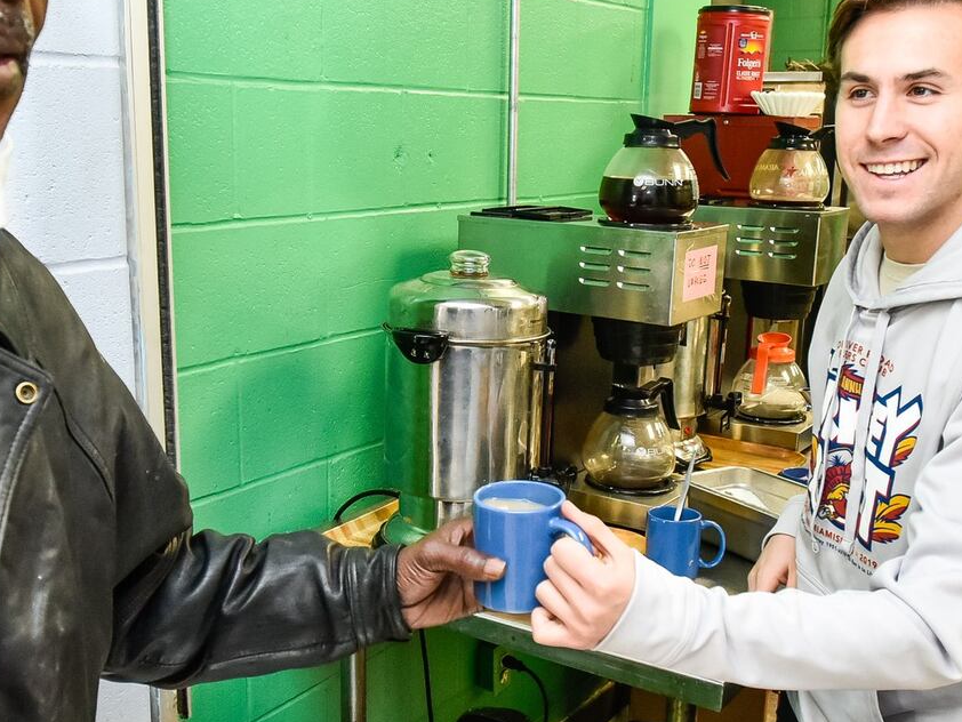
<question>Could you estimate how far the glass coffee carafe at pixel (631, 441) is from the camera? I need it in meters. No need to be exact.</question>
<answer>1.79 meters</answer>
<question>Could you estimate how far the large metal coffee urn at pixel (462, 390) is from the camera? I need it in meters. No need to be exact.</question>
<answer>1.66 meters</answer>
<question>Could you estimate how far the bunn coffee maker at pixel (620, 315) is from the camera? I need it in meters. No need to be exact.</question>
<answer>1.74 meters</answer>
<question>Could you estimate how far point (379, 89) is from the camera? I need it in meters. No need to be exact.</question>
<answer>1.77 meters</answer>
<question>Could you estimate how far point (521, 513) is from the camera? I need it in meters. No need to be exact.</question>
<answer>1.20 meters</answer>
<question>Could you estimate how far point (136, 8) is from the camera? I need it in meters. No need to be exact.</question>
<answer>1.37 meters</answer>
